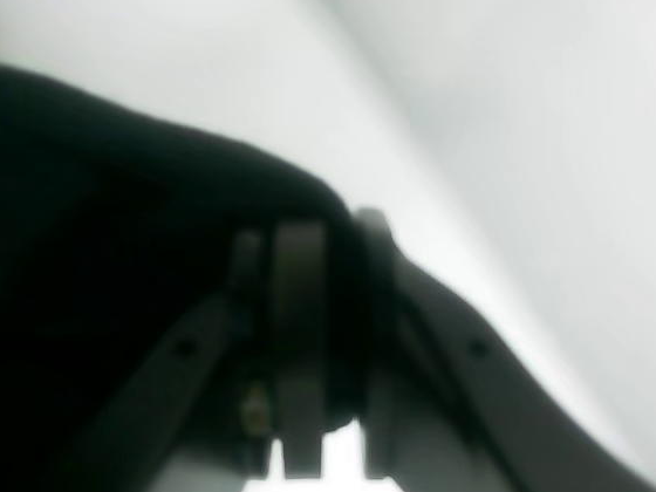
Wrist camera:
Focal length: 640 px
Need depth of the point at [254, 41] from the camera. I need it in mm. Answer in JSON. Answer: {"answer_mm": 523}
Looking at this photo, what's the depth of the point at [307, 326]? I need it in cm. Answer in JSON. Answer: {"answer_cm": 10.0}
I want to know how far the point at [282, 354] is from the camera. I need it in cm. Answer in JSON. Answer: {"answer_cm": 9.9}
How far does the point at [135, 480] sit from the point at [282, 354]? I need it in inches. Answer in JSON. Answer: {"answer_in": 1.6}
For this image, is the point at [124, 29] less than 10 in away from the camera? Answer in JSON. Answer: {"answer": false}
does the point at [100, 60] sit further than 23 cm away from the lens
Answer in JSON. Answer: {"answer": true}
